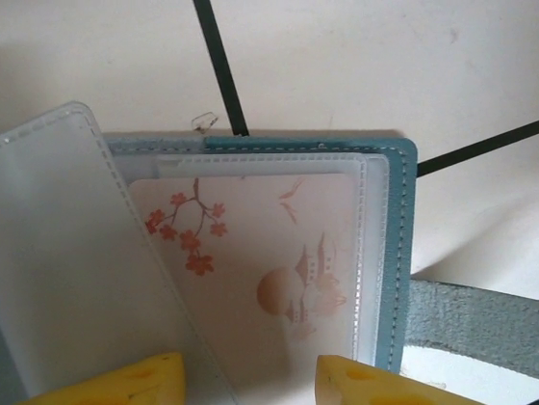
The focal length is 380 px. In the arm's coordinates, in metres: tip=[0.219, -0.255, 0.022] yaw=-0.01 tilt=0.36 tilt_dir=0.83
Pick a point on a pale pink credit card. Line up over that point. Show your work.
Pale pink credit card: at (265, 270)
Where the gripper would land: (244, 362)
Gap right in the picture: about 0.005 m
Gap up in the picture: about 0.024 m
Picture right, in the arm's axes = (cos(yaw), sin(yaw)) = (cos(-0.01), sin(-0.01)) = (1.000, -0.010)
Picture up, in the arm's axes = (-sin(yaw), cos(yaw)) = (0.010, 1.000)
Move = gap right * picture right + gap up * picture up = 0.005 * (1.000, -0.010) + 0.024 * (0.010, 1.000) = (0.005, 0.024) m
Target = tip + move = (0.219, -0.255) + (0.005, 0.024) = (0.224, -0.231) m
Distance to move = sqrt(0.005^2 + 0.024^2) = 0.025 m
Lined up to begin with (within 0.02 m)? 0.025 >= 0.02, so no
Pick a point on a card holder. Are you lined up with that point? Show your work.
Card holder: at (405, 241)
Where the gripper would land: (244, 362)
Gap right in the picture: about 0.048 m
Gap up in the picture: about 0.028 m
Picture right, in the arm's axes = (cos(yaw), sin(yaw)) = (cos(-0.01), sin(-0.01)) = (1.000, -0.010)
Picture up, in the arm's axes = (-sin(yaw), cos(yaw)) = (0.010, 1.000)
Move = gap right * picture right + gap up * picture up = 0.048 * (1.000, -0.010) + 0.028 * (0.010, 1.000) = (0.048, 0.028) m
Target = tip + move = (0.219, -0.255) + (0.048, 0.028) = (0.267, -0.227) m
Distance to move = sqrt(0.048^2 + 0.028^2) = 0.056 m
Lined up (within 0.02 m)? 0.056 >= 0.02, so no
